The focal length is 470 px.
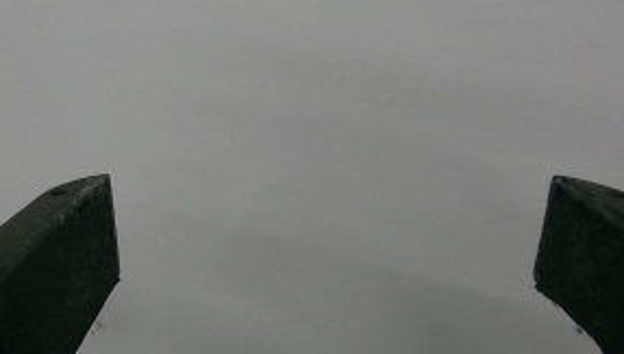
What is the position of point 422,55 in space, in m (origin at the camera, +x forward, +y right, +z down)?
(0.167, 0.039, -0.043)

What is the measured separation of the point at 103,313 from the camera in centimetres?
11.7

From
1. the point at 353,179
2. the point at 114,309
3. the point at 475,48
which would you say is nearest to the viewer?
the point at 114,309

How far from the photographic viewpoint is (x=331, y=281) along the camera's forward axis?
4.92 inches

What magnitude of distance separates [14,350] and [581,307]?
8.8 centimetres

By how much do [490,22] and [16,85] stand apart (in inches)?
6.68

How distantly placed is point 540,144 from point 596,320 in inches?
3.20

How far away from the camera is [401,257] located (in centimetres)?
12.9

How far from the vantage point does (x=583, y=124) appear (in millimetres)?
155

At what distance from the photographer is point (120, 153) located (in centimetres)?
14.1

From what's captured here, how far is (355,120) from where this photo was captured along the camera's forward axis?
15.2cm

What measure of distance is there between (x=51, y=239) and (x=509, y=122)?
13.6 centimetres

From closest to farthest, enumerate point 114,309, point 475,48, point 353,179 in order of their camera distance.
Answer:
1. point 114,309
2. point 353,179
3. point 475,48

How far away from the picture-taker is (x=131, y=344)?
114 millimetres

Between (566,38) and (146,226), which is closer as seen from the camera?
(146,226)

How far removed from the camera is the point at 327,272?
0.413ft

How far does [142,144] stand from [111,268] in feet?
0.20

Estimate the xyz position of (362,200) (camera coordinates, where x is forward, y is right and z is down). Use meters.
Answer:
(0.137, 0.014, 0.007)

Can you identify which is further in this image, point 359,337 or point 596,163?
point 596,163

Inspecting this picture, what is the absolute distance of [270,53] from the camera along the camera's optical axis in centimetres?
16.4

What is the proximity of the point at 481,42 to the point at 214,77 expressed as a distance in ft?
0.32

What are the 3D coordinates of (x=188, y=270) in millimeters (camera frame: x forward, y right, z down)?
(124, -33, 25)

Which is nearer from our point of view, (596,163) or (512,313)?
(512,313)
